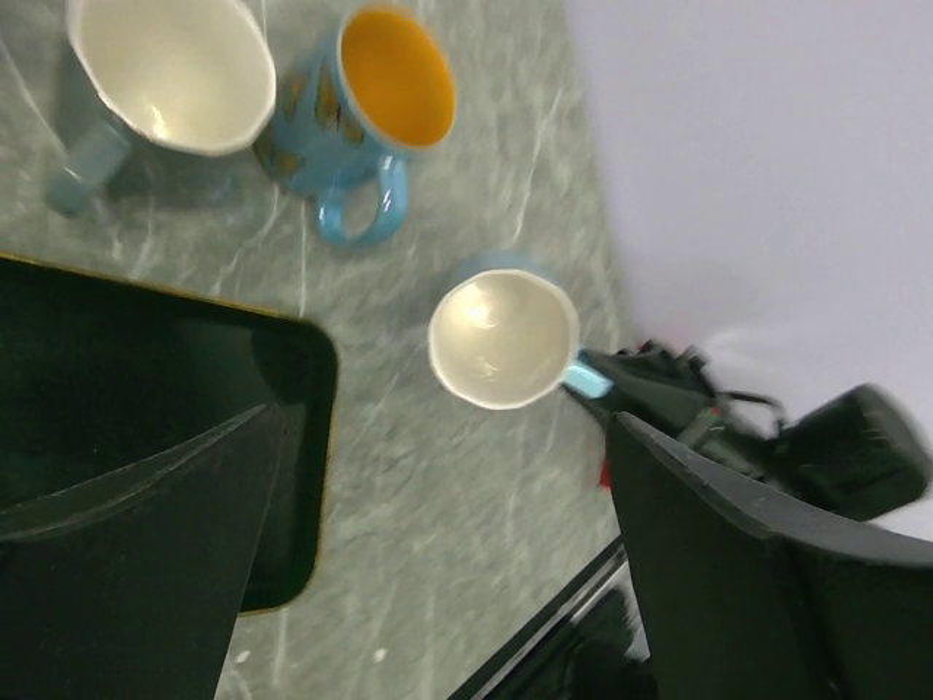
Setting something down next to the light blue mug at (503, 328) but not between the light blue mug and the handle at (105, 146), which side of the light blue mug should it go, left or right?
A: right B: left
A
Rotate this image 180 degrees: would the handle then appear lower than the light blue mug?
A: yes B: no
A
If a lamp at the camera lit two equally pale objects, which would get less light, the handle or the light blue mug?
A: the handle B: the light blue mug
B
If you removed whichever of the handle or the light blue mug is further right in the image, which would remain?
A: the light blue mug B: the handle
B
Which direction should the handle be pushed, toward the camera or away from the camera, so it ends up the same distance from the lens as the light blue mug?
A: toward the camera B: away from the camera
B
